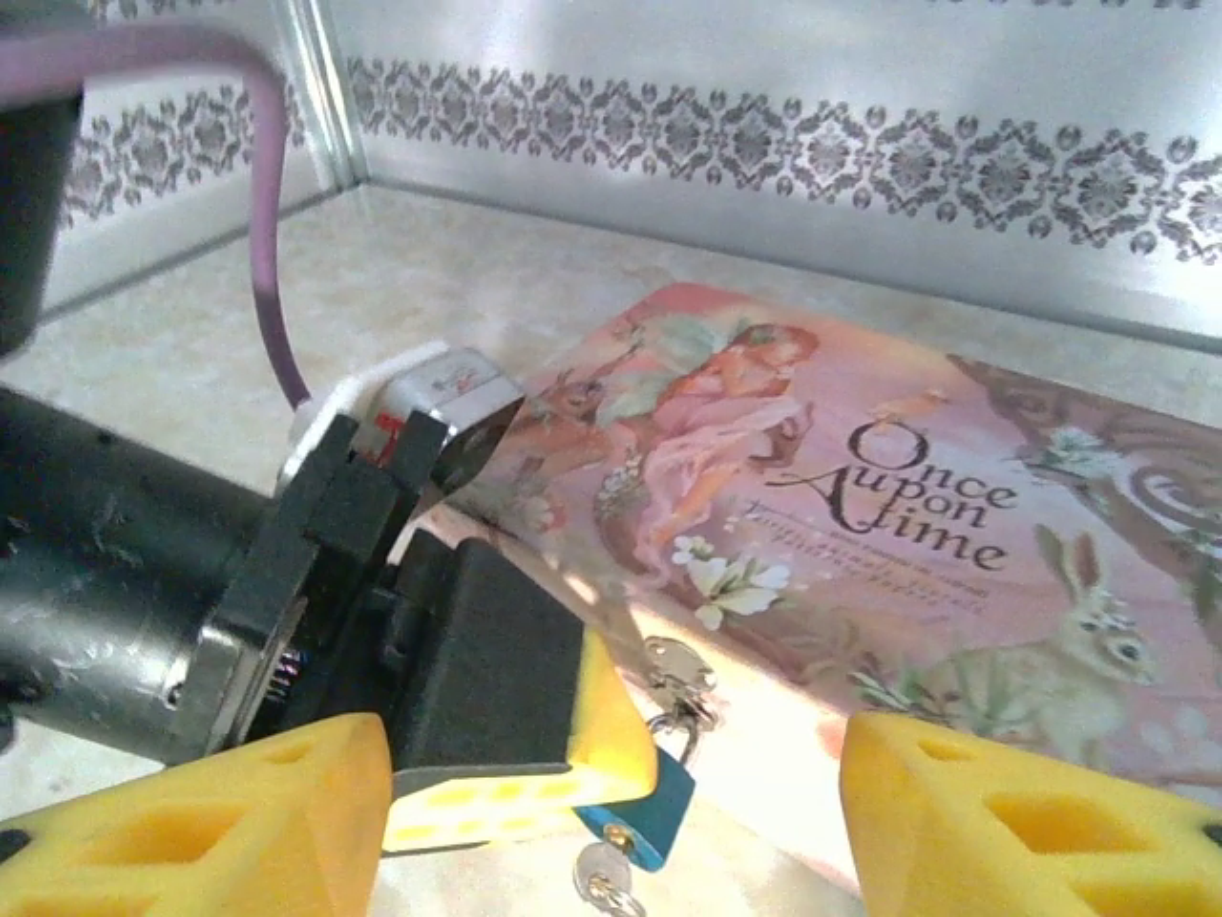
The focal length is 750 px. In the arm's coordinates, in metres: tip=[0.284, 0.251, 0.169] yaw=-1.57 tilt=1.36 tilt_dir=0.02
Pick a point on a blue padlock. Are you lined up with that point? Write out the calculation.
Blue padlock: at (642, 826)
Spot straight below the gripper: below the image
Error right in the image ≈ 0.001 m
Error up in the image ≈ 0.033 m
Image right, in the arm's axes = (cos(yaw), sin(yaw)) = (cos(-1.57), sin(-1.57)) = (0.001, -1.000)
Image up, in the arm's axes = (-sin(yaw), cos(yaw)) = (1.000, 0.001)
Move = error right × image right + error up × image up = 0.001 × (0.001, -1.000) + 0.033 × (1.000, 0.001) = (0.033, -0.001) m
Target = tip + move = (0.284, 0.251) + (0.033, -0.001) = (0.317, 0.250) m
Distance to move = √(0.033² + (-0.001)²) = 0.033 m
Lined up (within 0.02 m)? 0.033 ≥ 0.02, so no
